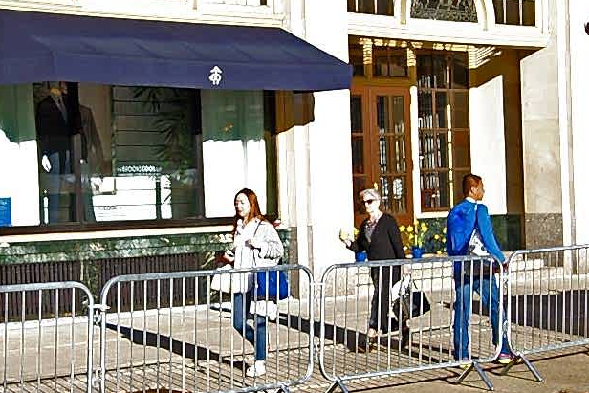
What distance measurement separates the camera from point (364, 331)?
1298 centimetres

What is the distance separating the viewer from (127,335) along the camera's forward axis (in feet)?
33.7

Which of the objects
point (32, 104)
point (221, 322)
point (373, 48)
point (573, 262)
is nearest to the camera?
point (221, 322)

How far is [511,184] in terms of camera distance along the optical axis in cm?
2112

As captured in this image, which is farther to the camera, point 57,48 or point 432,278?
point 57,48

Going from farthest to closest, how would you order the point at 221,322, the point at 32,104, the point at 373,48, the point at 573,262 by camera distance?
1. the point at 373,48
2. the point at 32,104
3. the point at 573,262
4. the point at 221,322

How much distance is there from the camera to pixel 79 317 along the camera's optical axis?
1078cm

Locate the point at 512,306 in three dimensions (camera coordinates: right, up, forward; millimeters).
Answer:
(2156, -1086, 13961)

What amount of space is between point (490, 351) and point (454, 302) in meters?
0.90

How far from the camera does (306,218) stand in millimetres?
17371

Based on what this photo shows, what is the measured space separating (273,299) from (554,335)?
2798 mm

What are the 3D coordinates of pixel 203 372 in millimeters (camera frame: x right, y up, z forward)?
(-712, -1372, 10939)

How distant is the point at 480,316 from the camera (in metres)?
12.2

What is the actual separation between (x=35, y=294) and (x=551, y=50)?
36.6 feet

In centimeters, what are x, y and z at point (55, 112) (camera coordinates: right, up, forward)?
(-273, 96, 1605)

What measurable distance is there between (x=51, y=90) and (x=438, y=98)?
7104 millimetres

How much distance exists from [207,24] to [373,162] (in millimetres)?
4245

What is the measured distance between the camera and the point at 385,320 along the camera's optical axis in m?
11.8

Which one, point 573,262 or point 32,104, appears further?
point 32,104

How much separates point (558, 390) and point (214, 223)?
673 cm

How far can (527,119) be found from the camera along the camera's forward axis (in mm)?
20705

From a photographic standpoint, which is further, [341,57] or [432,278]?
[341,57]

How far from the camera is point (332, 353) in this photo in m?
11.9
